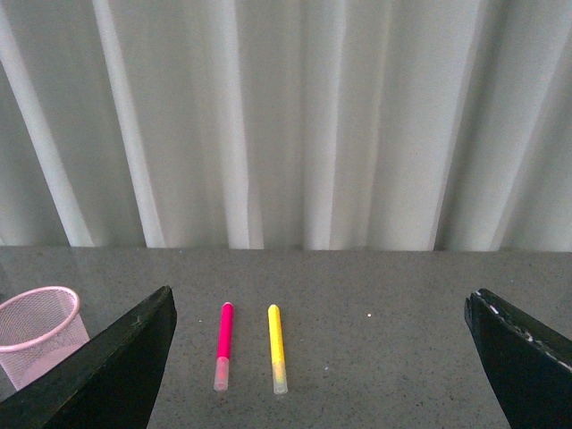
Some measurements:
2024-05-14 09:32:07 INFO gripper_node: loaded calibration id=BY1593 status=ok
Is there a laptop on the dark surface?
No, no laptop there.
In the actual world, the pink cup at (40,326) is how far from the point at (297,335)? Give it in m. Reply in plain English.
About 0.298 metres.
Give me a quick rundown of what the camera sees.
A pink marker and a yellow marker lie on a dark gray surface, with a light pink mesh-like cup or basket at the left edge. A pale gray curtain hangs behind, and dark gripper fingers show at the lower left and right.
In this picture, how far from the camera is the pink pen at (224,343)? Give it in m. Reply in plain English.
Estimated at 0.449 metres.
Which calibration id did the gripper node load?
The gripper node loaded calibration id BY1593.
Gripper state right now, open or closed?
Open.
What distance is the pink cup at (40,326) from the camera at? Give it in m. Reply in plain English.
It's 0.384 metres away.
